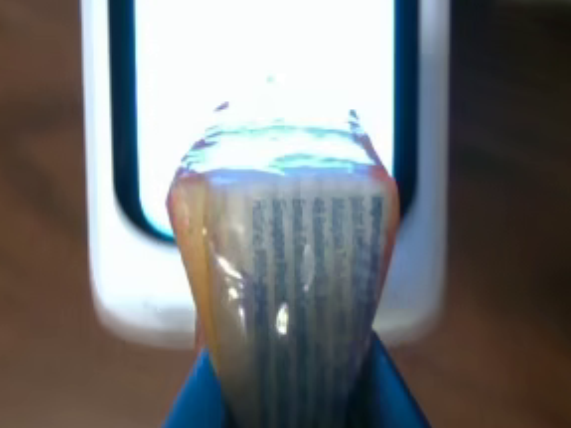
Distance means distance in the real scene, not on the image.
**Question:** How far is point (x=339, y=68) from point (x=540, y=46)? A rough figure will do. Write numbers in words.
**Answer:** Twelve centimetres.

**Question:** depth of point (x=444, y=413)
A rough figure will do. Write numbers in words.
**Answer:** Twenty-one centimetres.

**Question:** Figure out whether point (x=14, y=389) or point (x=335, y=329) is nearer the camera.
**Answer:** Point (x=335, y=329).

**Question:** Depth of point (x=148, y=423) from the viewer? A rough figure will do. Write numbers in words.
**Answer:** Twenty-one centimetres.

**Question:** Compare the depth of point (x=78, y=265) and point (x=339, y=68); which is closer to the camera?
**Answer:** Point (x=339, y=68).

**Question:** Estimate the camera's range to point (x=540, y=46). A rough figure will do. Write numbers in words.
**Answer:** Twenty-three centimetres.

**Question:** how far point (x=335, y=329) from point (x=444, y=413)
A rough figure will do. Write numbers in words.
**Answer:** Sixteen centimetres.

